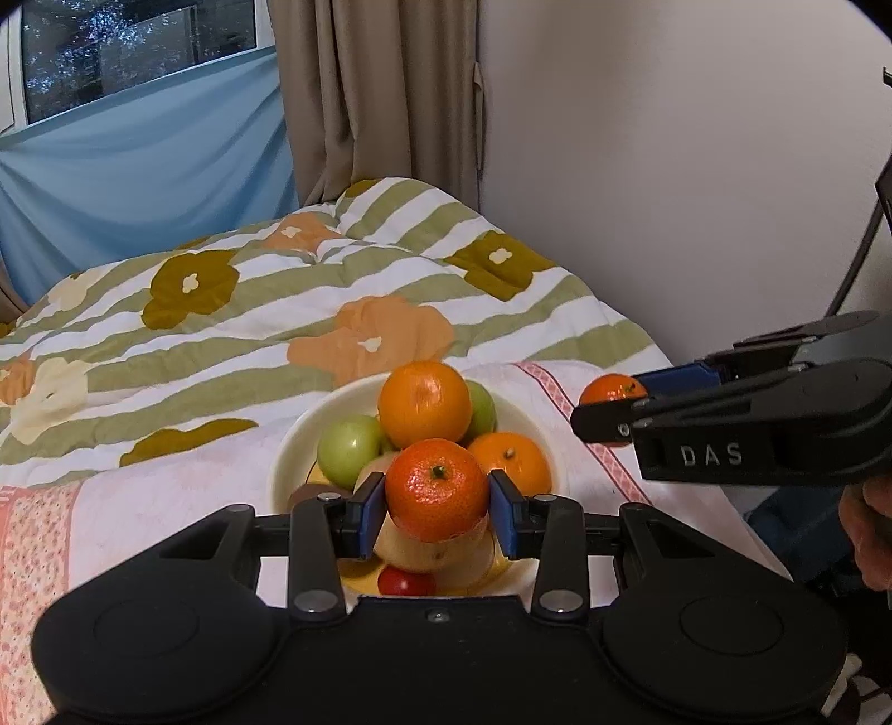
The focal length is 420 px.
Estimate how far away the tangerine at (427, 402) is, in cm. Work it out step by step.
Actual size ≈ 5.5 cm
Endpoints: (378, 408), (469, 397)
Size in pixels = sqrt((469 - 378)^2 + (408 - 397)^2) = 92 px
Depth = focal length * actual size / size in pixels = 420 * 5.5 / 92 = 25.1 cm
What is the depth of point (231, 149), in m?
1.06
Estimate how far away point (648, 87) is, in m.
0.62
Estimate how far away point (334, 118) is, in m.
0.92
